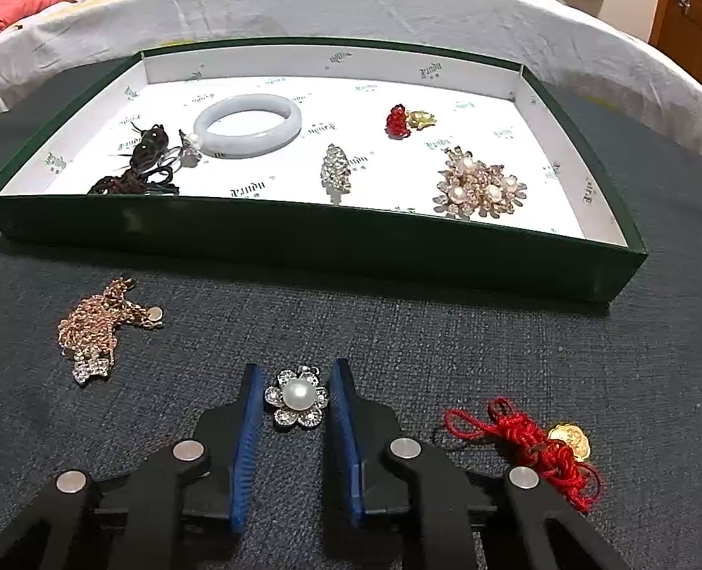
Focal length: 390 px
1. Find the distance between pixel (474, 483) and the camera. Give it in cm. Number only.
7.3
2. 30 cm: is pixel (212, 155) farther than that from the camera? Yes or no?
No
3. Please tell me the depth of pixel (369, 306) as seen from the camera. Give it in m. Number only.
0.149
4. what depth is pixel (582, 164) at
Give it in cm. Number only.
18.6
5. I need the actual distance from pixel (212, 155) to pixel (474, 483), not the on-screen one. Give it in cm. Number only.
20.8
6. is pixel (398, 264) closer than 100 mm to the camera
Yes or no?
No
